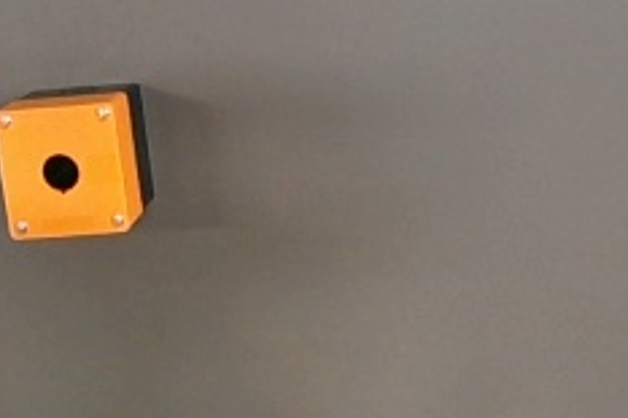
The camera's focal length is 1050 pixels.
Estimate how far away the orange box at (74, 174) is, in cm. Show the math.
Real size ≈ 8.5 cm
Edges: (64, 89), (81, 234)
Size in the image = √((81 - 64)² + (234 - 89)²) = 146 px
Distance from the camera = focal length × real size / size in the image = 1050 × 8.5 / 146 = 61.1 cm
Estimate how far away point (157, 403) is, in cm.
69.3
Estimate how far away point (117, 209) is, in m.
0.605
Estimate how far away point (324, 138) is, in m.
0.657
